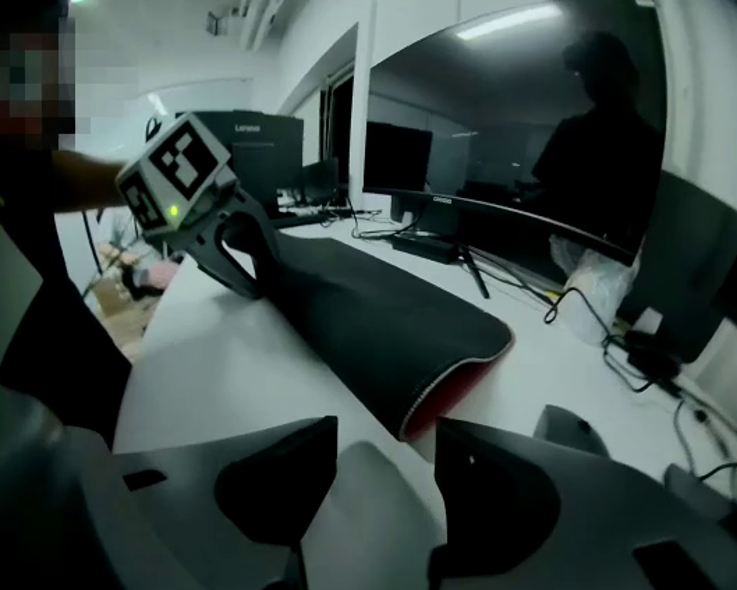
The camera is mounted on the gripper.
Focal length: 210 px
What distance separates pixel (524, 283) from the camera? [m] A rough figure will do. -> I'd estimate 0.29 metres.
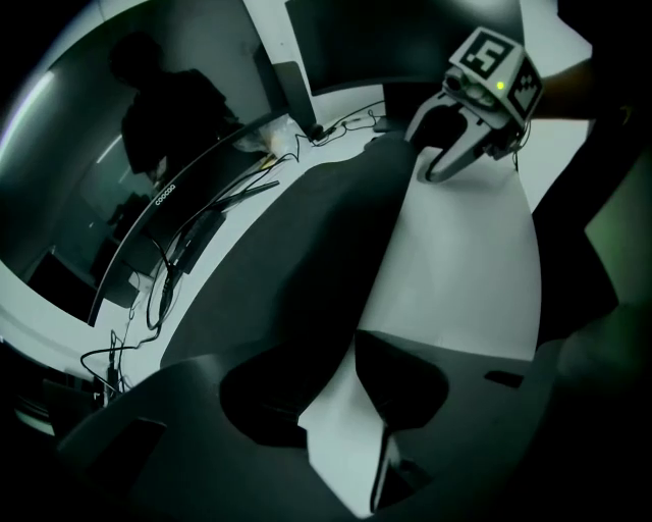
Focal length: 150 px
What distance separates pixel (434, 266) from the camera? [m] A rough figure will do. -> I'd estimate 0.12 metres.
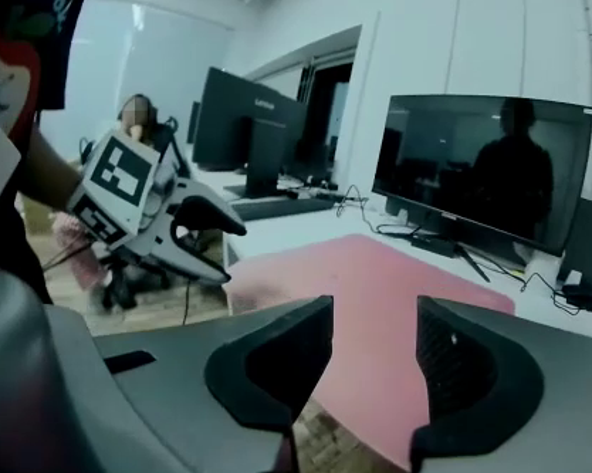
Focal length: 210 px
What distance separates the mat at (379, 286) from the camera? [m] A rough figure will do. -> I'd estimate 0.38 metres.
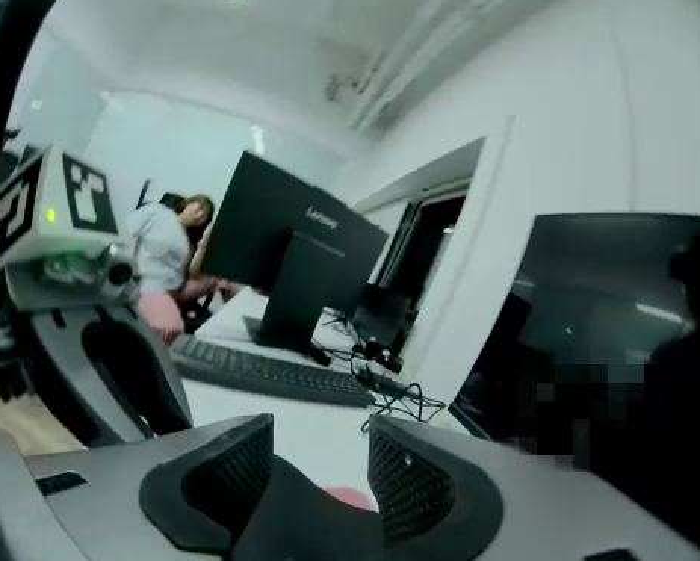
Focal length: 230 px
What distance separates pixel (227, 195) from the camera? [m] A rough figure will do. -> I'd estimate 0.50 metres.
